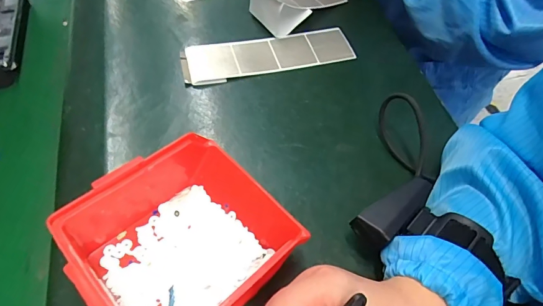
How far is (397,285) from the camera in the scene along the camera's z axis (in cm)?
23.2

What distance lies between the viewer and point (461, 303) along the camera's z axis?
221 millimetres

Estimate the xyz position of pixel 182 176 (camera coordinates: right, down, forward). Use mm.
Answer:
(-78, 21, 327)

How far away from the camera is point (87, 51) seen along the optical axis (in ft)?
1.365

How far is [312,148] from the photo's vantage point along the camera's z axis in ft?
1.194

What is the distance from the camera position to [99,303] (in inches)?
8.31

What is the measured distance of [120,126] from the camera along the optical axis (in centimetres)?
36.1

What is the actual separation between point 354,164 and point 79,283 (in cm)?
24.4

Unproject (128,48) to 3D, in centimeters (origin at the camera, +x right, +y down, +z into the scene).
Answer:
(-16.3, -11.8, 42.3)

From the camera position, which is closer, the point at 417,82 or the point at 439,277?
the point at 439,277

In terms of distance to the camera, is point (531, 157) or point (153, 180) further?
point (153, 180)

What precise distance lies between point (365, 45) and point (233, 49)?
0.158 metres

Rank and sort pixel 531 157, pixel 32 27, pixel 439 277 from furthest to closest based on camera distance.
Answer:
pixel 32 27, pixel 531 157, pixel 439 277

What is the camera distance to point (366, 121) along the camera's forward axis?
1.288 feet

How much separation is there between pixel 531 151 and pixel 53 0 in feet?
1.766

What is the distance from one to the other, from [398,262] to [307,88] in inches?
8.66

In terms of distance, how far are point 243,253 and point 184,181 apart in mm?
85

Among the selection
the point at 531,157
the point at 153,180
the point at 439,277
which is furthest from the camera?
the point at 153,180

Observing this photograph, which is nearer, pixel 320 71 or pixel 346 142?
pixel 346 142

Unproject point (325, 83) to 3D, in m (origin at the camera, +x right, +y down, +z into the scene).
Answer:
(0.060, -0.077, 0.415)

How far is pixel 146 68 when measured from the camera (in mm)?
406

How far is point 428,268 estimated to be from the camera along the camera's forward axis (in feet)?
0.768

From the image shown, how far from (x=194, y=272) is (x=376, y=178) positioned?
0.181 metres
